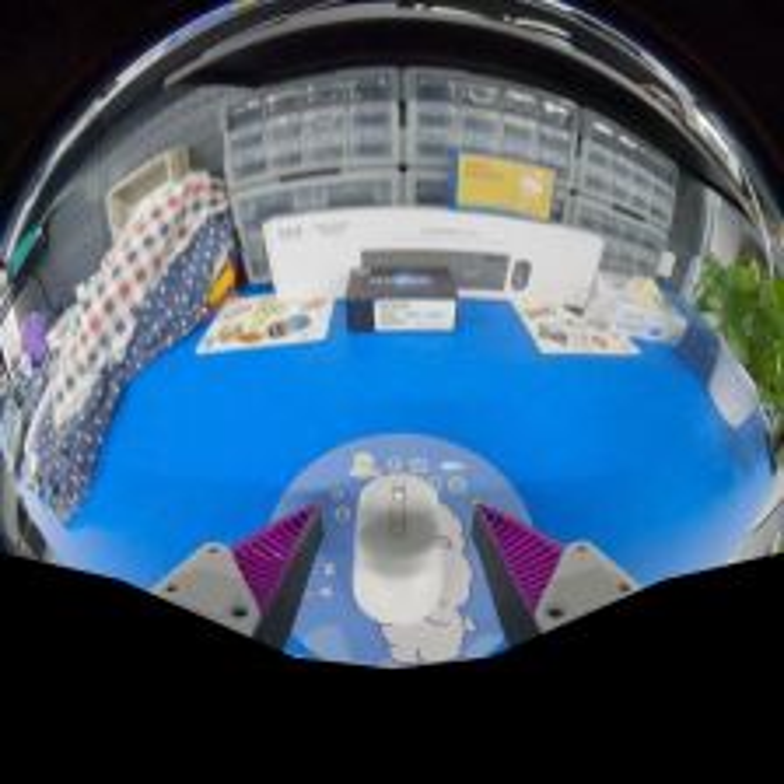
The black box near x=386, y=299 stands 2 inches high.
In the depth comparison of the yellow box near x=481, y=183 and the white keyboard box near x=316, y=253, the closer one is the yellow box.
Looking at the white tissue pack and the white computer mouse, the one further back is the white tissue pack.
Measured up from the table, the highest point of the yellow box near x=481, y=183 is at 9 inches.
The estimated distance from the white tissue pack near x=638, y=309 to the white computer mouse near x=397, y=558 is 20 inches.
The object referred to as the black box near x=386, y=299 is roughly 5 inches long.
